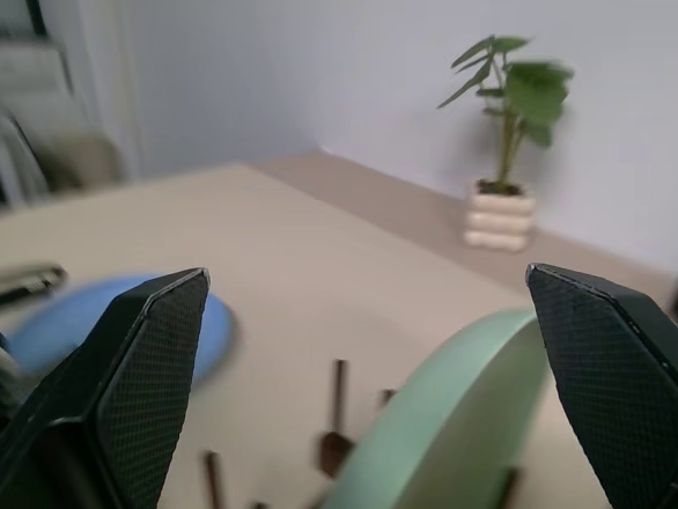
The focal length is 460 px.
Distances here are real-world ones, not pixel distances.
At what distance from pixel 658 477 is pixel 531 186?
0.685 m

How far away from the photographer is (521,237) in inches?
25.34

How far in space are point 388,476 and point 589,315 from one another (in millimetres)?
66

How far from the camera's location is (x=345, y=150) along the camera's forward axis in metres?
0.926

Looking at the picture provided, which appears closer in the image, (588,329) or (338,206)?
(588,329)

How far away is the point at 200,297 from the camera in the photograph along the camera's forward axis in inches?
3.86

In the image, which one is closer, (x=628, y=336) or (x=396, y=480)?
(x=628, y=336)

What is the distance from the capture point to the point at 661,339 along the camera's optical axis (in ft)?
0.220

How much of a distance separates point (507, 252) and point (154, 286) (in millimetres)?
637

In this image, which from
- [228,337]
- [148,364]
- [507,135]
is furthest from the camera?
[507,135]

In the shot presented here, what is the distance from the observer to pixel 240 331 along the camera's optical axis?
1.479 feet

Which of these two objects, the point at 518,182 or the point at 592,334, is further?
the point at 518,182

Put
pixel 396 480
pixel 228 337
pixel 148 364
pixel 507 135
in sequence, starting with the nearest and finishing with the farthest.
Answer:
pixel 148 364, pixel 396 480, pixel 228 337, pixel 507 135

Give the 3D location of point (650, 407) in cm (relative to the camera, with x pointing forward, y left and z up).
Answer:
(6.5, -4.4, -2.2)

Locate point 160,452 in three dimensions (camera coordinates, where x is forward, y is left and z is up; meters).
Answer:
(0.073, 0.029, -0.033)

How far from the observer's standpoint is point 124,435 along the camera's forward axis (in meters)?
0.062

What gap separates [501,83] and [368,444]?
61.6cm

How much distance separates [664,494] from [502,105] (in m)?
0.670

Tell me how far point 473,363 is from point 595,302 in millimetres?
65

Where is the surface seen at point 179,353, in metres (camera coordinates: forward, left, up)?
(0.083, 0.029, -0.018)

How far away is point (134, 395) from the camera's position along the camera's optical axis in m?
0.065

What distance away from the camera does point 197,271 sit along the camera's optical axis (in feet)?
0.319

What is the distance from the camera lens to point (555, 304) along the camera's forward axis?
0.300ft
